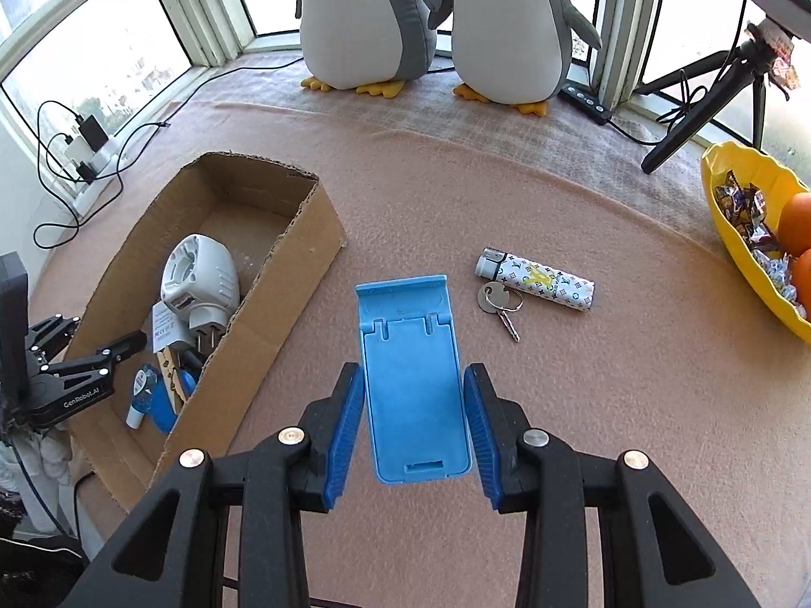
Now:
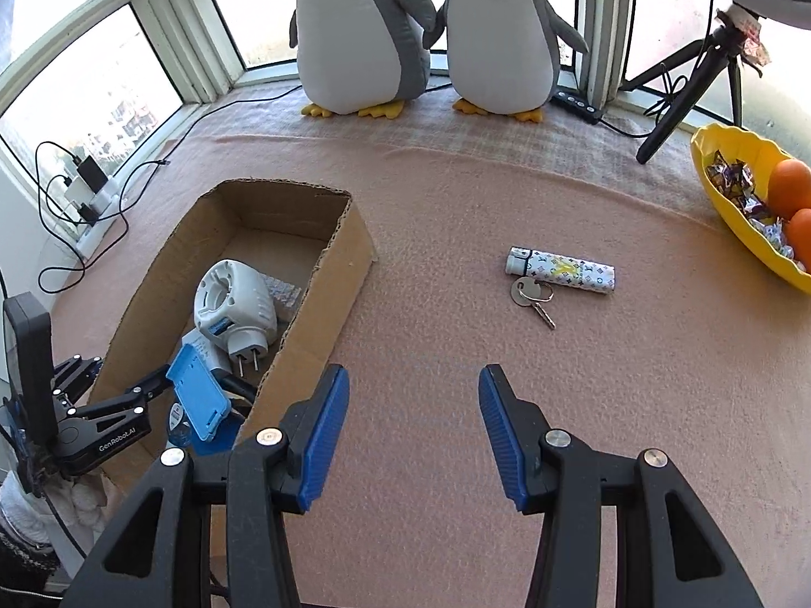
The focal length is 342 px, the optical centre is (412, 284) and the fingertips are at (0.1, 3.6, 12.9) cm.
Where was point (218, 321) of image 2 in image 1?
[180, 296]
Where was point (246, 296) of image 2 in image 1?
[208, 273]
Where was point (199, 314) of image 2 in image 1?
[165, 286]
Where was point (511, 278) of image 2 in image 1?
[480, 281]
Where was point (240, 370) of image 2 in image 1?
[199, 345]
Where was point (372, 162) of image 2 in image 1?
[359, 142]
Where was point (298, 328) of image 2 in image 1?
[247, 312]
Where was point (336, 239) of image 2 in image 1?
[295, 225]
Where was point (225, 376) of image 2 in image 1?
[187, 349]
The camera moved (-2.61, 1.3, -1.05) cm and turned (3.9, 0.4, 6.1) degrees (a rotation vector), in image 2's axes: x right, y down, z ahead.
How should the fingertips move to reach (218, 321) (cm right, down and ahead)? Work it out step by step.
Same point in image 1: (180, 296)
Lens distortion: too large to triangulate
Depth ≈ 19.5 cm
Right of the camera ≈ -12.6 cm
Down from the camera ≈ 2.4 cm
From the fingertips = (right, down, depth) − fingertips = (-12.6, 2.4, 19.5) − (0.1, 3.6, 12.9) = (-12.7, -1.2, 6.6) cm
Between the fingers? no
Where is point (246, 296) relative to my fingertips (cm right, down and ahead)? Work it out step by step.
Same point in image 1: (208, 273)
Lens distortion: too large to triangulate
Depth ≈ 20.5 cm
Right of the camera ≈ -10.9 cm
Down from the camera ≈ 0.8 cm
From the fingertips = (right, down, depth) − fingertips = (-10.9, 0.8, 20.5) − (0.1, 3.6, 12.9) = (-11.0, -2.8, 7.6) cm
Between the fingers? no
